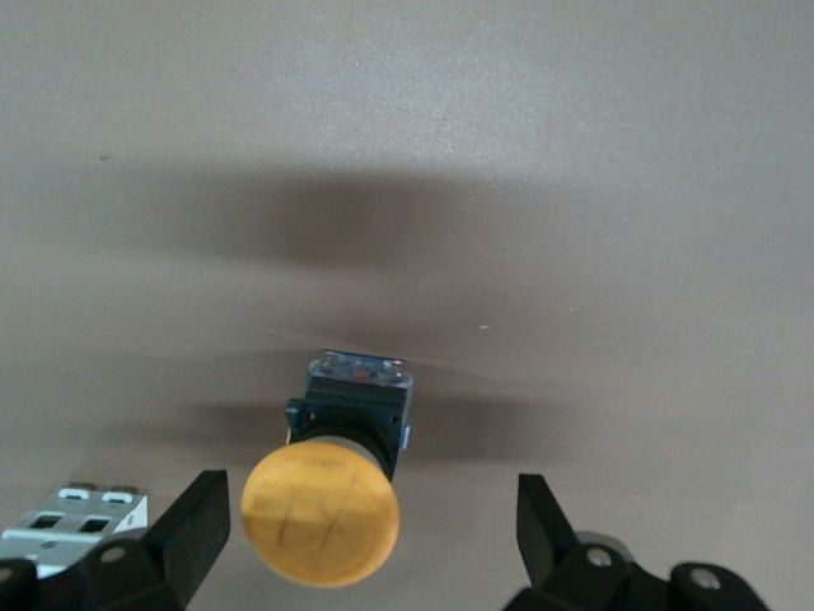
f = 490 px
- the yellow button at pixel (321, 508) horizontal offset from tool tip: Left by 0.010 metres.
